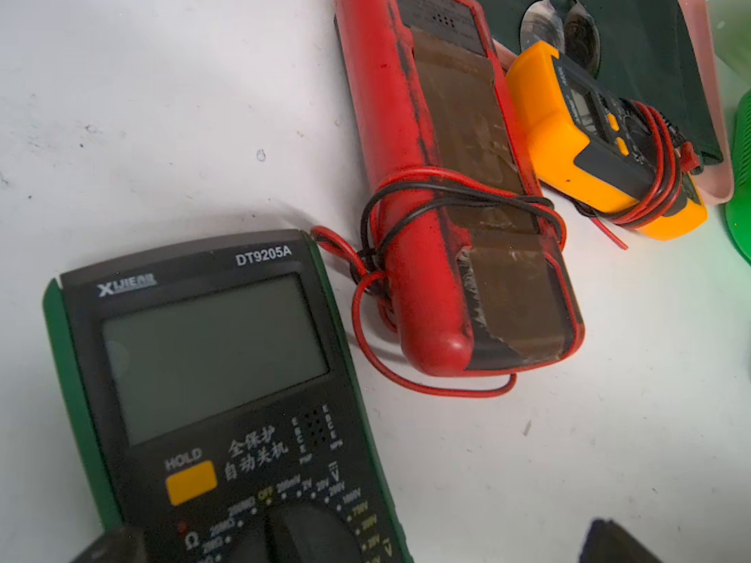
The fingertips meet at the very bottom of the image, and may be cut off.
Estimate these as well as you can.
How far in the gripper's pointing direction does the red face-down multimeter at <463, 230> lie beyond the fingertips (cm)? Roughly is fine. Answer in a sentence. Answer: Only counting the approach direction, the red face-down multimeter at <463, 230> is forward of the fingertip plane by 10cm.
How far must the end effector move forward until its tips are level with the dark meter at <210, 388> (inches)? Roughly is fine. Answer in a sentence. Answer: Projected onto the approach axis, the distance from the fingertips to the dark meter at <210, 388> comes to 2in.
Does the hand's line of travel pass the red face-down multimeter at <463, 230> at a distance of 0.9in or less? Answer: no
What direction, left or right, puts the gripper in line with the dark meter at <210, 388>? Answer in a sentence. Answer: To grasp the dark meter at <210, 388>, the jaws have to slide left.
